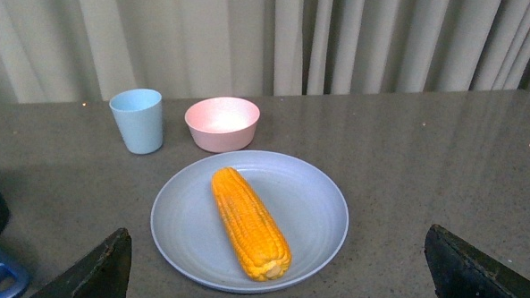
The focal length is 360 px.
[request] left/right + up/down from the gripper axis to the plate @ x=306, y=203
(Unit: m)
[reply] Move the gripper 0.064 m to the right and 0.206 m down.
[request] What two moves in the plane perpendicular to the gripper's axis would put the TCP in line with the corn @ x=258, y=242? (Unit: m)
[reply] In the end effector's frame, pointing the fingers straight at the corn @ x=258, y=242 calls for a shift of 0.002 m to the right and 0.177 m down.
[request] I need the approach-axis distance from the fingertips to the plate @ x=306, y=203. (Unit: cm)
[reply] Something like 28.2 cm.
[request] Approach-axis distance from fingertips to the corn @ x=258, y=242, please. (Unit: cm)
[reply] 18.3 cm or so.
